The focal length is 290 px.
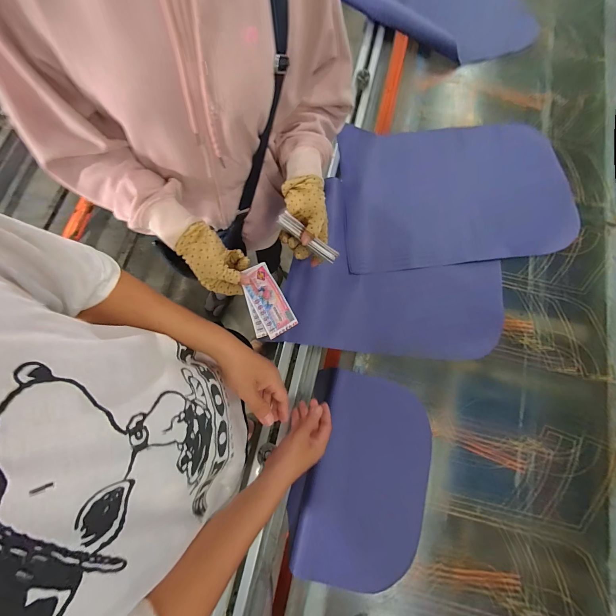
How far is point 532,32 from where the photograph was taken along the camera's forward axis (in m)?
1.00

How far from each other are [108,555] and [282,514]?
429 mm

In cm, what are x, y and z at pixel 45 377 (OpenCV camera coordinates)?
(-18.1, 4.8, 20.1)

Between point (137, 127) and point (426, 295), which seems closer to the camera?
point (137, 127)

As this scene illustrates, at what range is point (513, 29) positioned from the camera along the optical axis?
3.327 ft

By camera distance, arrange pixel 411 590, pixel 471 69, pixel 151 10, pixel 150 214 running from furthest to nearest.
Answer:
pixel 471 69 → pixel 411 590 → pixel 150 214 → pixel 151 10

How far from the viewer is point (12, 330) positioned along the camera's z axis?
196 millimetres

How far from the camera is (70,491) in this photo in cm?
19.8

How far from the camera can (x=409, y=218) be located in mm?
739

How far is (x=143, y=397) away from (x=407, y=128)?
914mm

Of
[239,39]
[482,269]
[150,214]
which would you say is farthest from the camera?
[482,269]

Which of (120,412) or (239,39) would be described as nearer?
(120,412)

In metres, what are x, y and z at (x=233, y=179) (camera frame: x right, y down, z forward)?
(-0.138, -0.238, 0.541)

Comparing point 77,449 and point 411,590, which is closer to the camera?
point 77,449

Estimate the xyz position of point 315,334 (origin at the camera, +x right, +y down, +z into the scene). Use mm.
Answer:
(16, 58, 637)

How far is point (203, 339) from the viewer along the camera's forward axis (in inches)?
16.50

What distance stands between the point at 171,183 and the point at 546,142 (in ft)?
3.22

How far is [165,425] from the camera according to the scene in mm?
296

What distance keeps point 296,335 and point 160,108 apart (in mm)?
442

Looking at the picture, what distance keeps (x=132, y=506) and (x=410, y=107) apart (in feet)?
3.42

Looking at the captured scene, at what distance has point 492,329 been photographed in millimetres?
655

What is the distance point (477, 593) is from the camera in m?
0.54

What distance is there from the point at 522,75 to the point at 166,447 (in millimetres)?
1309
